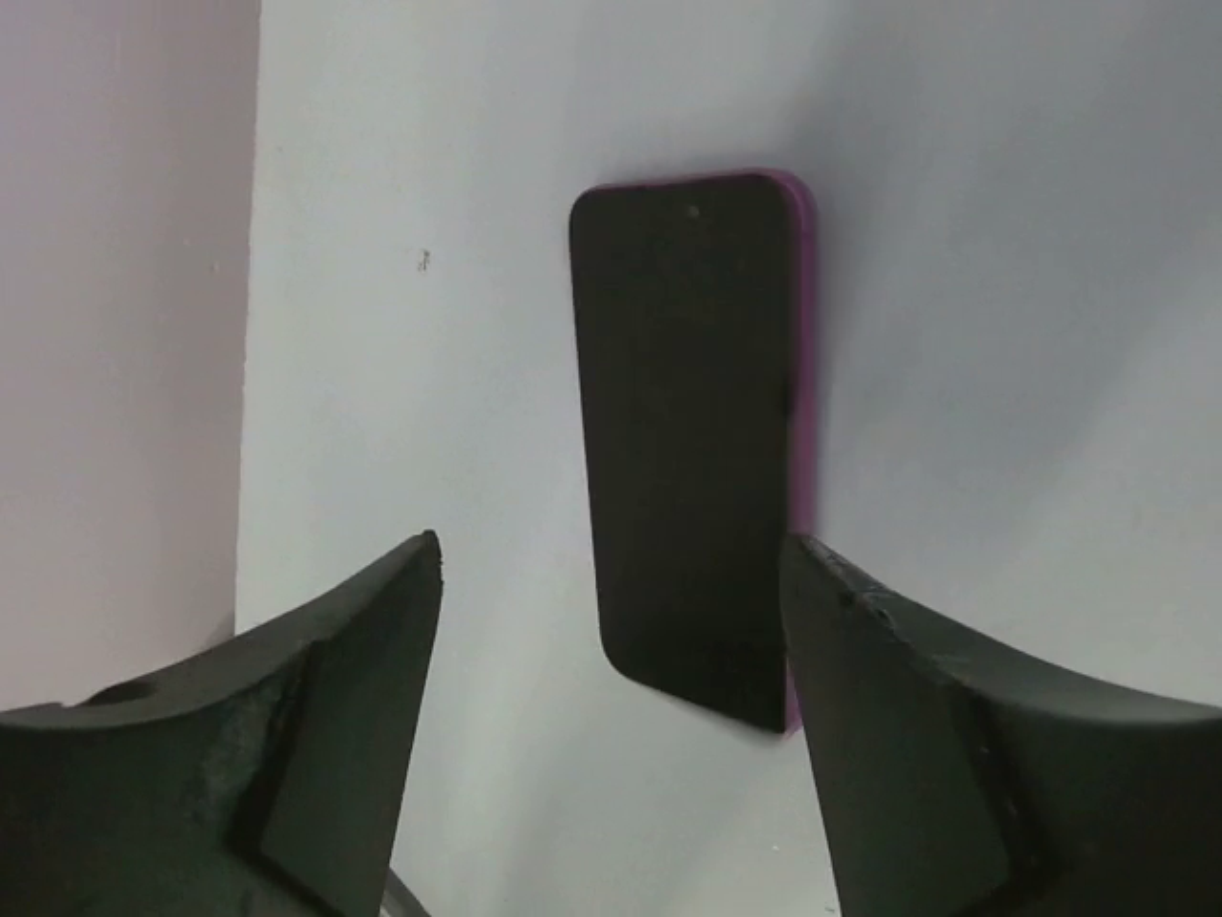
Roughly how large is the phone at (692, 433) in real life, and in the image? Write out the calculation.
Real size ~ 14.4 cm
Opposite edges: (692, 178), (692, 702)
Size in the image = 702 - 178 = 524 px
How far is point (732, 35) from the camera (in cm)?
16.5
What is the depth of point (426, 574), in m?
0.140
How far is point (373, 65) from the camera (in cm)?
23.5
